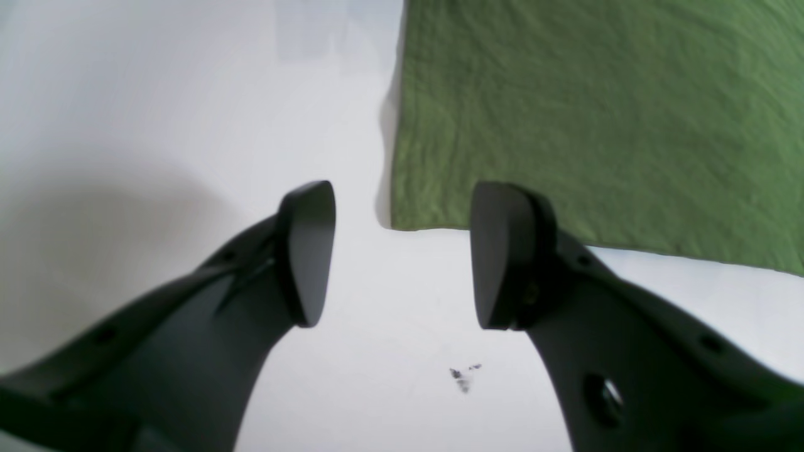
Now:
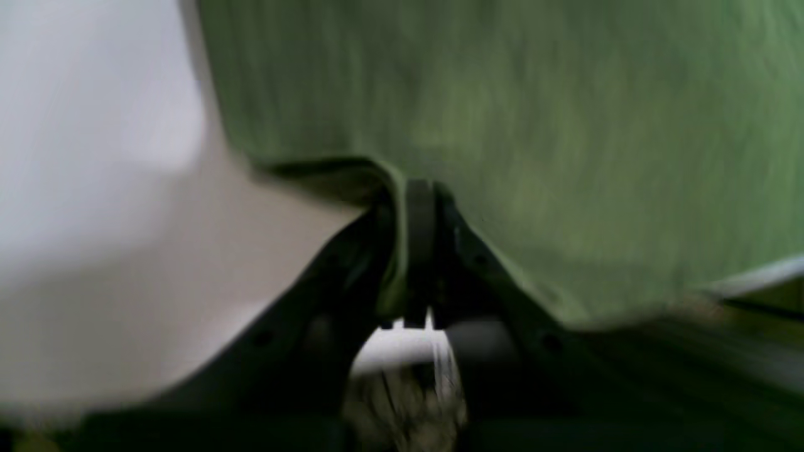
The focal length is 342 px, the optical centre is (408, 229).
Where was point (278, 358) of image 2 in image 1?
on the gripper
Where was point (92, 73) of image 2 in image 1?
[345, 345]
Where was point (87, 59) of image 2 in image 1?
[344, 335]
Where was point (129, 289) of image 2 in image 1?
out of view
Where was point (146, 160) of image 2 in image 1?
[364, 406]
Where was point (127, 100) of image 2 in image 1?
[361, 364]
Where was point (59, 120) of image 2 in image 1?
[319, 374]
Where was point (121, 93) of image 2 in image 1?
[359, 359]
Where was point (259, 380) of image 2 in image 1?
on the gripper
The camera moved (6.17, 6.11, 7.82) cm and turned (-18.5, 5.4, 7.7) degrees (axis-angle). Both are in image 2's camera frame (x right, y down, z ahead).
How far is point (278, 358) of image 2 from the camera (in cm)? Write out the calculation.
Same point in image 1: it moves with the camera, so can't triangulate
Depth ~ 5.8 cm
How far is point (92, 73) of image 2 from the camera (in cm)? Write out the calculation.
Same point in image 1: (345, 345)
Lens distortion: small
Without the rotation = (345, 345) rotated by (18.5, -5.4, -7.7) degrees = (324, 241)
Disparity in x = 324 - 92 = 232 px
Pixels from centre = 324 - 408 = -84 px
Depth = (focal length * move right - pixels from centre * move ahead) / disparity = (342 * 6.17 - (-84) * 7.82) / 232 = (2110.14 - (-656.88)) / 232 = 2767.02 / 232 = 11.9 cm
